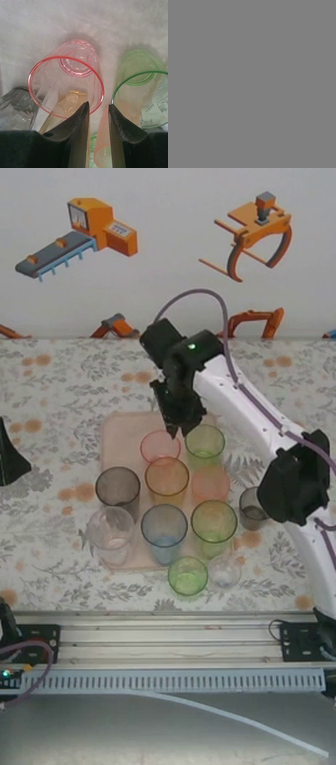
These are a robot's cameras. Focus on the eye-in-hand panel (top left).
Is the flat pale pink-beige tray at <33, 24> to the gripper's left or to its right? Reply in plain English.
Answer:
My answer: left.
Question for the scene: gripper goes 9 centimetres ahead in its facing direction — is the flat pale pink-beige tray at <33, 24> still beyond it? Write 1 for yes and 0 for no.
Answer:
1
